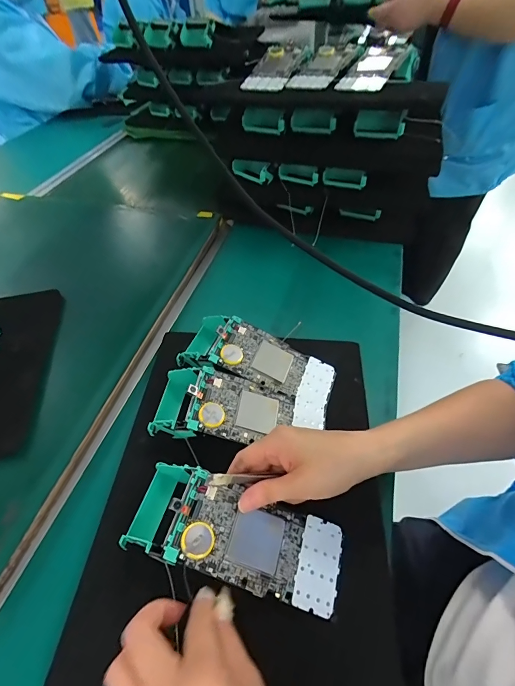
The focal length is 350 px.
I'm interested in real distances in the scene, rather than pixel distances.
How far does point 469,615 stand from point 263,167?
0.629m

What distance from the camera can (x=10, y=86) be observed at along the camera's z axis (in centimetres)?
106.7

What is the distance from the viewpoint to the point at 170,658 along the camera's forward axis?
210 mm

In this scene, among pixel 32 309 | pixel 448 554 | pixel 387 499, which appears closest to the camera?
pixel 387 499

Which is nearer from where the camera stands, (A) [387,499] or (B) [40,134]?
(A) [387,499]

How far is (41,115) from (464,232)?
4.899 feet

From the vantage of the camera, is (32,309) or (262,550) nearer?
(262,550)

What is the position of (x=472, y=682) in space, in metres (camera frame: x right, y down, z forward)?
(0.176, 0.278, 0.290)

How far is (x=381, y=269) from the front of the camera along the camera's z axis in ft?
1.812

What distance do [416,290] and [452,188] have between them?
1.601 feet

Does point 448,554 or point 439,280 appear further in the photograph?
point 439,280

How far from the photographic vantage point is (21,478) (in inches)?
13.53

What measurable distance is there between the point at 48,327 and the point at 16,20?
1.145m

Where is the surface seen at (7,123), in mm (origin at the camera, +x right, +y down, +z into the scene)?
(-834, -734, 1183)

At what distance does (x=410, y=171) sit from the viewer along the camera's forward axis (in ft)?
1.684

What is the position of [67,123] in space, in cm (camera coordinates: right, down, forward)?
(-65.7, -75.7, 122.3)

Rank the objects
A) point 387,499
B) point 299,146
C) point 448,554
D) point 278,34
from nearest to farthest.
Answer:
point 387,499 < point 448,554 < point 299,146 < point 278,34

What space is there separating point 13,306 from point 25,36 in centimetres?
110.0

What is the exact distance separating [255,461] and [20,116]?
1.431 m

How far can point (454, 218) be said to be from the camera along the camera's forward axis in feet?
4.026

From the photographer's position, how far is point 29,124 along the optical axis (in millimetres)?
1181

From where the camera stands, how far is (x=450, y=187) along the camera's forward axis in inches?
43.23

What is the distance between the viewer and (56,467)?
0.356 meters
